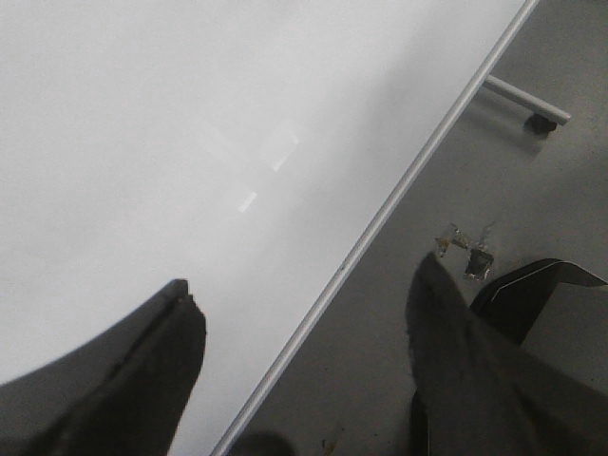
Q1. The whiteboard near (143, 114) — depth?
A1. about 29.9 cm

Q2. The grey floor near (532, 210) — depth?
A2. about 104.0 cm

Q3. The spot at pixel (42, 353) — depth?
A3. about 30.5 cm

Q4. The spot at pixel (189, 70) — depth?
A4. about 30.8 cm

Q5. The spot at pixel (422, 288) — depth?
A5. about 10.9 cm

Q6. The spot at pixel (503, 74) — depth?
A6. about 109.2 cm

